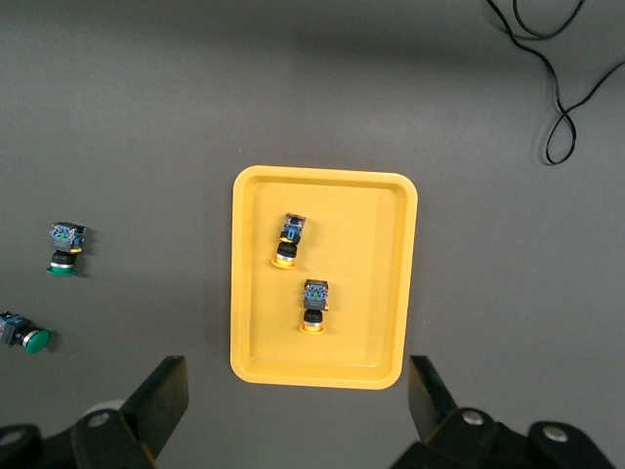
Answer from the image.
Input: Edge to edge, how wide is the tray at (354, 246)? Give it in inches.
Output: Side to side, the width of the tray at (354, 246) is about 10 in.
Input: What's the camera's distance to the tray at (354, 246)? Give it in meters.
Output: In this image, the depth of the tray at (354, 246) is roughly 0.58 m.
